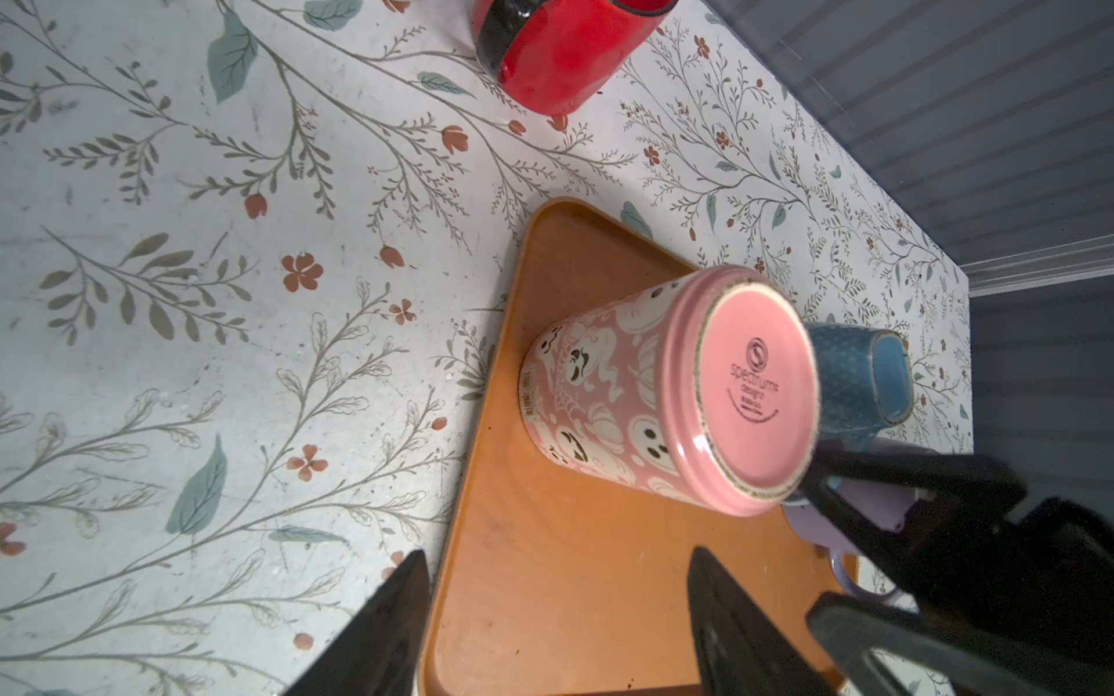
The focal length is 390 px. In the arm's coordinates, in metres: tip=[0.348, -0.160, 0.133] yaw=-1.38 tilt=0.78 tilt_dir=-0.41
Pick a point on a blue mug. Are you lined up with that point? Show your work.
Blue mug: pixel (862, 380)
Going straight down, the gripper lands at: (437, 492)
Error right in the picture ~ 0.198 m
Error up in the picture ~ 0.050 m
Picture right, in the arm's axes = (cos(yaw), sin(yaw)) = (cos(-1.38), sin(-1.38)) = (0.190, -0.982)
Picture up, in the arm's axes = (-sin(yaw), cos(yaw)) = (0.982, 0.190)
Move = error right * picture right + error up * picture up = 0.198 * (0.190, -0.982) + 0.050 * (0.982, 0.190) = (0.087, -0.185) m
Target = tip + move = (0.348, -0.160) + (0.087, -0.185) = (0.435, -0.345) m
Distance to move = sqrt(0.087**2 + (-0.185)**2) = 0.204 m
Lined up (within 0.02 m)? 0.204 >= 0.02, so no
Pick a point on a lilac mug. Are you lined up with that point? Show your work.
Lilac mug: pixel (805, 531)
Going straight down, the gripper lands at: (437, 492)
Error right in the picture ~ 0.290 m
Error up in the picture ~ -0.054 m
Picture right, in the arm's axes = (cos(yaw), sin(yaw)) = (cos(-1.38), sin(-1.38)) = (0.190, -0.982)
Picture up, in the arm's axes = (-sin(yaw), cos(yaw)) = (0.982, 0.190)
Move = error right * picture right + error up * picture up = 0.290 * (0.190, -0.982) + (-0.054) * (0.982, 0.190) = (0.002, -0.295) m
Target = tip + move = (0.348, -0.160) + (0.002, -0.295) = (0.350, -0.455) m
Distance to move = sqrt(0.002**2 + (-0.295)**2) = 0.295 m
Lined up (within 0.02 m)? 0.295 >= 0.02, so no
